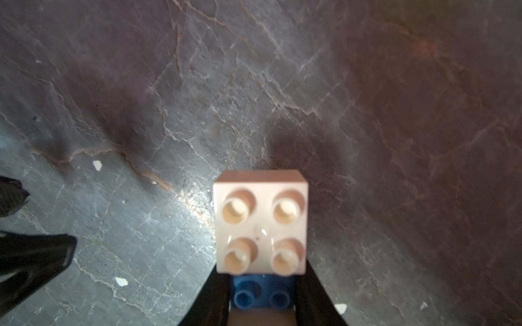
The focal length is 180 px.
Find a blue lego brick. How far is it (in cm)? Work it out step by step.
Pixel: (258, 290)
Edges: (231, 291), (294, 292)
Apparent size = √((294 − 231)² + (292 − 291)²) = 63 px
Physical size ≈ 2.7 cm
Distance from the camera = focal length × physical size / apparent size = 180 × 2.7 / 63 = 7.7 cm
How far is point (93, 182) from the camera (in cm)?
12.0
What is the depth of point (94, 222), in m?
0.125
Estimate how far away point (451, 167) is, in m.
0.117
